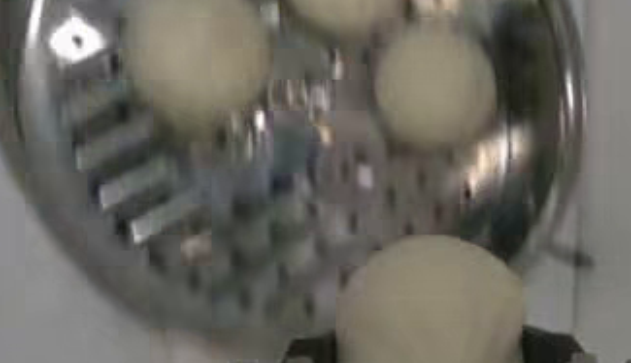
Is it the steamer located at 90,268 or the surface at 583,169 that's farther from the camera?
surface at 583,169

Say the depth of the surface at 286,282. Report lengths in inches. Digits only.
13.8

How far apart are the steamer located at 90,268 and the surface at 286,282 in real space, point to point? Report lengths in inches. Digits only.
3.9

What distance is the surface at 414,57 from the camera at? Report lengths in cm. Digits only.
37.0

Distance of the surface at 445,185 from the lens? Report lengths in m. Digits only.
0.382

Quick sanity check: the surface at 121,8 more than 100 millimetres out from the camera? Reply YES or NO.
YES.

